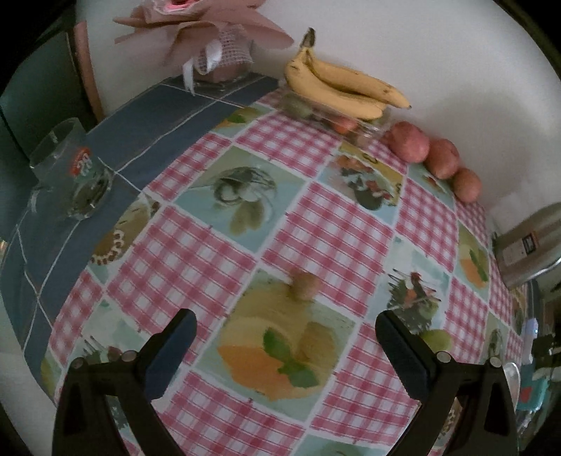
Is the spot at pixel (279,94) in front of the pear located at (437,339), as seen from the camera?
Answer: No.
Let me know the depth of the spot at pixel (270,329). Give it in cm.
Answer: 18.2 centimeters.
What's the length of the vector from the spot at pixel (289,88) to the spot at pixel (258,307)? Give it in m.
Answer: 0.302 meters.
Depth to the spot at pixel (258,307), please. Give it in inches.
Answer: 7.4 inches.
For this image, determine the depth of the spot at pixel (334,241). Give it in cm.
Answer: 22.7 centimeters.
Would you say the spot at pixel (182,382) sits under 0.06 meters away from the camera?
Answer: No.
